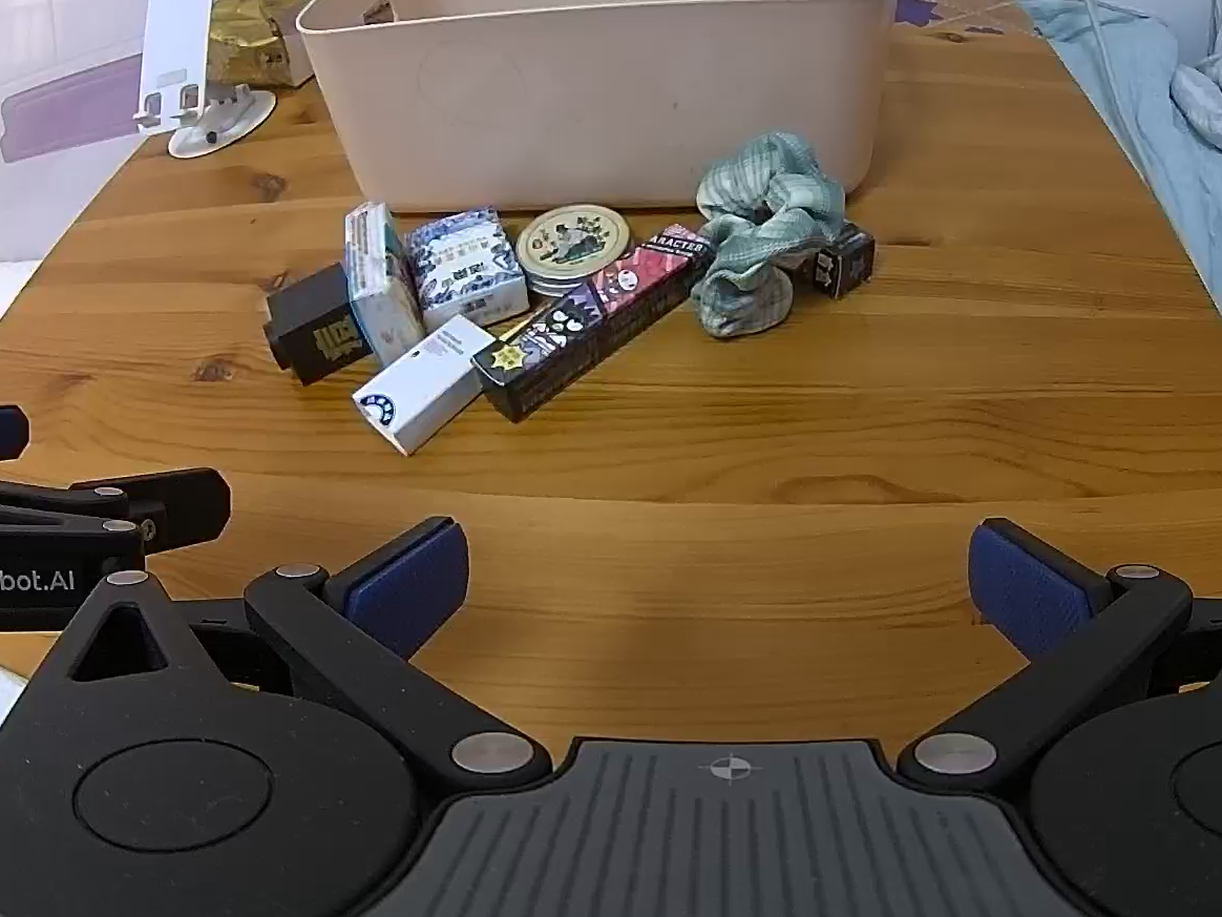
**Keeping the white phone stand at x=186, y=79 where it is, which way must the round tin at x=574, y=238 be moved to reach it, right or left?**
left

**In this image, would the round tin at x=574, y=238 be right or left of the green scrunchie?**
left

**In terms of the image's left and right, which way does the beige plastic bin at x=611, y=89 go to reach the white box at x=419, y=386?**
left

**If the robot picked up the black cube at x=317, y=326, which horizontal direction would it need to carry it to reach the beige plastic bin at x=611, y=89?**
right

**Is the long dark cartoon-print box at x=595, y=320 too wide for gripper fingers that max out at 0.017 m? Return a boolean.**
true

